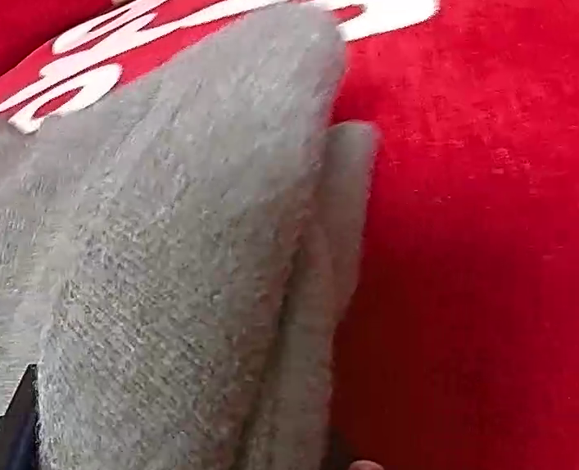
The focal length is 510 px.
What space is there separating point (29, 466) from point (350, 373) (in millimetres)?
89

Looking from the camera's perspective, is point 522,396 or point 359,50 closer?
point 522,396

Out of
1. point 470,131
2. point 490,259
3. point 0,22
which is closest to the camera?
point 490,259

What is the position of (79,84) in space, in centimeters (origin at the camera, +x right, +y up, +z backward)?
(-14.8, 11.2, -33.3)

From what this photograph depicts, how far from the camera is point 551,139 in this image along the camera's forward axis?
0.16m

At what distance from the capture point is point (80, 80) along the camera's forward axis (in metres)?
0.34

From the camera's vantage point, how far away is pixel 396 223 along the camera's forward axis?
162mm

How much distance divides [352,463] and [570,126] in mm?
141

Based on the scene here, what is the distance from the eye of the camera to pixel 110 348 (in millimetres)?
83

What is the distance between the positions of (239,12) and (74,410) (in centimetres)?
28.4

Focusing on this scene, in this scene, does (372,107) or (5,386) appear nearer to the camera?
(5,386)

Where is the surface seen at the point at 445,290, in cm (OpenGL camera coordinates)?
(4.7, -1.6, -14.4)

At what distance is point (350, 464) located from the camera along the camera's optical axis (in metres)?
0.09

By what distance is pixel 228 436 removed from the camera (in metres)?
0.08

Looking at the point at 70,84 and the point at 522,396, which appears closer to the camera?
the point at 522,396

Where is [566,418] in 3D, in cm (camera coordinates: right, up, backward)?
(7.7, -4.6, -11.4)

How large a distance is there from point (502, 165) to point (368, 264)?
0.06 metres

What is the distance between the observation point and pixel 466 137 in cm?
17.4

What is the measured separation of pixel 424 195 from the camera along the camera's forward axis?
6.51 inches

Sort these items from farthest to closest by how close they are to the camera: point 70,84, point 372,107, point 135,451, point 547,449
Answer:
1. point 70,84
2. point 372,107
3. point 547,449
4. point 135,451

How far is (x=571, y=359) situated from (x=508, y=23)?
15.5 cm

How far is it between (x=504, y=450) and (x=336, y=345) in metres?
0.06

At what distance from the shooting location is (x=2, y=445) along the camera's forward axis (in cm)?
7.6
